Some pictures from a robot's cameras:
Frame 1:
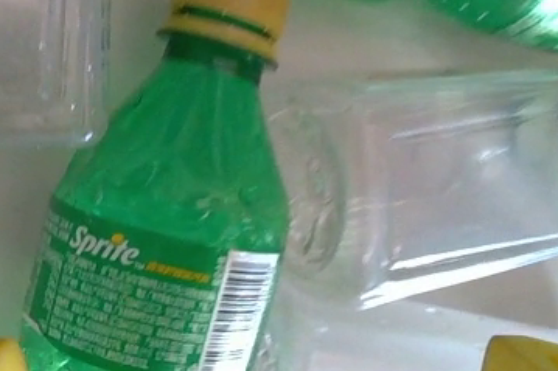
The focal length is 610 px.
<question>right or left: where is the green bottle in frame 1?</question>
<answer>Left.</answer>
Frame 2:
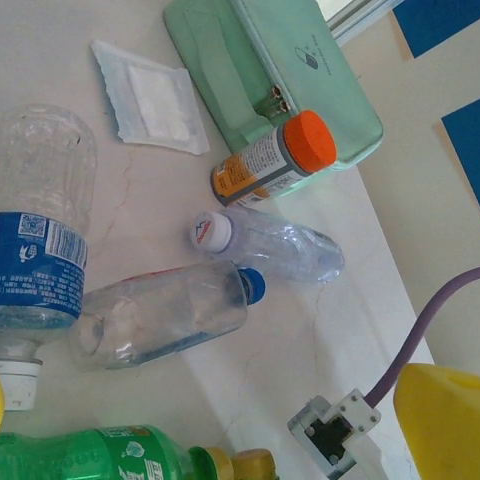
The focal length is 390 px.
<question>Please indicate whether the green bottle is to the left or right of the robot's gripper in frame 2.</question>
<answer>Left.</answer>
